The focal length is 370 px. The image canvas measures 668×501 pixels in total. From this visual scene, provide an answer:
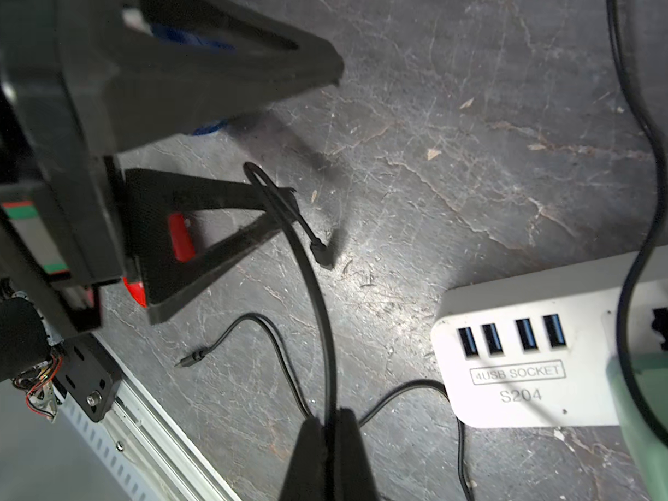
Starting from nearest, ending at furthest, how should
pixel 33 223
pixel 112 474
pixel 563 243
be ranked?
pixel 33 223
pixel 563 243
pixel 112 474

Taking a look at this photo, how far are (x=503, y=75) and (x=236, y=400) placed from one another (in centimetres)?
24.9

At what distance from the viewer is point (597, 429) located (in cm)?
17.0

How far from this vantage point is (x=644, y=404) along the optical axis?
9.7cm

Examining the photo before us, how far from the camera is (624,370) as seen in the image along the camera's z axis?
0.10 metres

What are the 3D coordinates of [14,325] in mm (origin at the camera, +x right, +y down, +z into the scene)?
(-271, 59, 304)

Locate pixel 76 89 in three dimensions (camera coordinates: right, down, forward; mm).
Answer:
(-55, -32, 75)

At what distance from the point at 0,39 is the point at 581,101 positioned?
0.598 feet

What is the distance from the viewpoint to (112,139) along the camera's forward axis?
86 mm

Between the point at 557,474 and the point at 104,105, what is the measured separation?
0.23m

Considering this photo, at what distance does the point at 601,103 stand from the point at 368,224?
0.349 feet

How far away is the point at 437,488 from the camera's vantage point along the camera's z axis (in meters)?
0.21

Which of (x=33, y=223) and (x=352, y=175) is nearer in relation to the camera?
(x=33, y=223)

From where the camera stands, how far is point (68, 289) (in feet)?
0.39

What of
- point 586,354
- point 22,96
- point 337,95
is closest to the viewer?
point 22,96

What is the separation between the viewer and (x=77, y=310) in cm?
12.9

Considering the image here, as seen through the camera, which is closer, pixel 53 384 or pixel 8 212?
pixel 8 212

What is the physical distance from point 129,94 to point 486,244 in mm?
150

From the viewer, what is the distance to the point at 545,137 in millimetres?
152

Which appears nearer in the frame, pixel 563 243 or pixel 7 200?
pixel 7 200

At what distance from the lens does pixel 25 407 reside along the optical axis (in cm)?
42.1

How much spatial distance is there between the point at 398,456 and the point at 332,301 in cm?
9.4

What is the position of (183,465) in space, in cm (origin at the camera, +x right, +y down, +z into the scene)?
(-13.0, 17.2, 31.5)
